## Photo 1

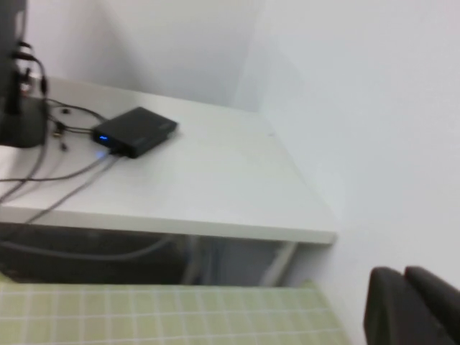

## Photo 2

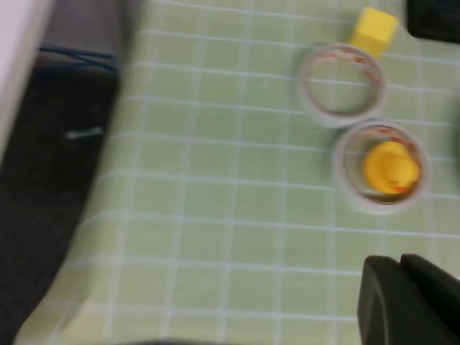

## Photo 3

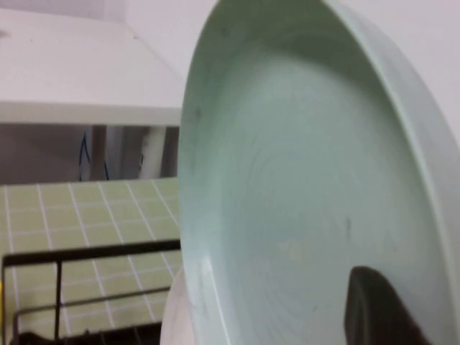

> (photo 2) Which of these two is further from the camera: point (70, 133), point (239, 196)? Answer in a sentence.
Point (70, 133) is further away.
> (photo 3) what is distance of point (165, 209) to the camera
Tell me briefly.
Maybe 614 mm.
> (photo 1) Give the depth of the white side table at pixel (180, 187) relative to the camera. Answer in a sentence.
It's about 909 mm away.
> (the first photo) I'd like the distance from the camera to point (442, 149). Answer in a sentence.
I'd estimate 698 mm.
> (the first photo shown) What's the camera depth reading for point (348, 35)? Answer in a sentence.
I'd say 969 mm.
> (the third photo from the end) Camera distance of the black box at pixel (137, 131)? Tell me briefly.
Looks like 997 mm.
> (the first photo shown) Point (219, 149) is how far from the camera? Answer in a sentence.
It's about 1105 mm away.
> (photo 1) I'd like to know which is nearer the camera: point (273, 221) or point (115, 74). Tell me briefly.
Should be point (273, 221).
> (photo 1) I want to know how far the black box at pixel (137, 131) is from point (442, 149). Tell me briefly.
628 mm or so.
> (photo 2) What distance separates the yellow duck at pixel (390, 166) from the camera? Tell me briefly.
Depth: 408 mm.
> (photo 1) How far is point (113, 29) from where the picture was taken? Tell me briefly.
1408 mm, roughly.
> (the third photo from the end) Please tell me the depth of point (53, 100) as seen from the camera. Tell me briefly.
Depth: 1070 mm.
